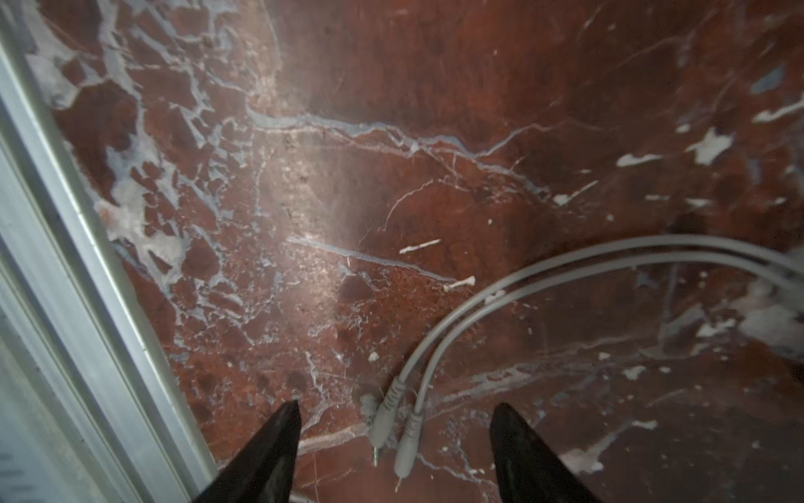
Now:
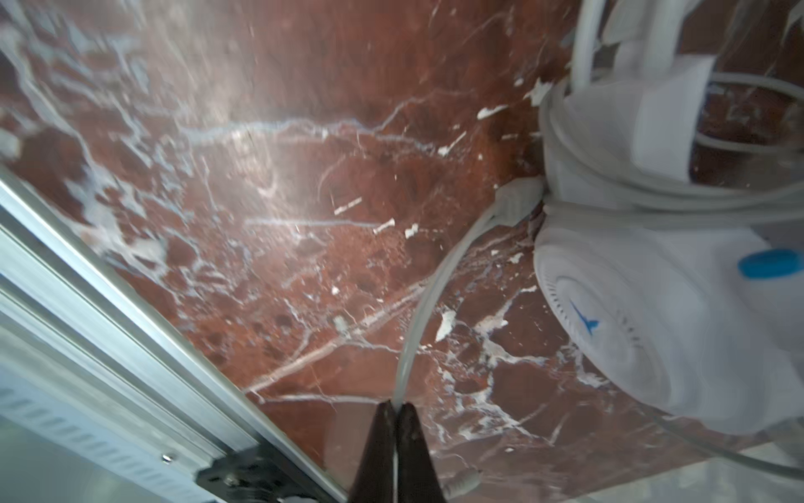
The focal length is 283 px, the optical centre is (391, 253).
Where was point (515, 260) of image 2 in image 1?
[632, 376]
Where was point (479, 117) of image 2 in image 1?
[619, 165]
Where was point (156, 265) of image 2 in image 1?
[169, 269]
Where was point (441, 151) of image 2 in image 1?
[558, 199]
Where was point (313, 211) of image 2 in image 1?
[373, 243]
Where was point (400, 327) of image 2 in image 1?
[446, 432]
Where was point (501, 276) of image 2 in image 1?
[607, 394]
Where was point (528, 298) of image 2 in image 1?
[641, 438]
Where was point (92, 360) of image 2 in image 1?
[58, 371]
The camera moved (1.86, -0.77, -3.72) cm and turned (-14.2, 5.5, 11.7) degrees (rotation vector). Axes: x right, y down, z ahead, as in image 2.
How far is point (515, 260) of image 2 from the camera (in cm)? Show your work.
Match in image 1: (632, 376)
Lens distortion: small
Corrected for the turn = (632, 376) rotated by (14.2, -5.5, -11.7) degrees = (589, 253)
Disparity in x = 589 - 515 = 74 px
Pixels from centre = 589 - 391 = 198 px
Depth = (focal length * move right - pixels from centre * move ahead) / disparity = (283 * 1.86 - 198 * (-3.72)) / 74 = (526.38 - (-736.56)) / 74 = 1262.94 / 74 = 17.1 cm
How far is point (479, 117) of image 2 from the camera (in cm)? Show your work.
Match in image 1: (619, 165)
Lens distortion: small, but non-square pixels can throw off triangulation
Depth ~ 12.7 cm
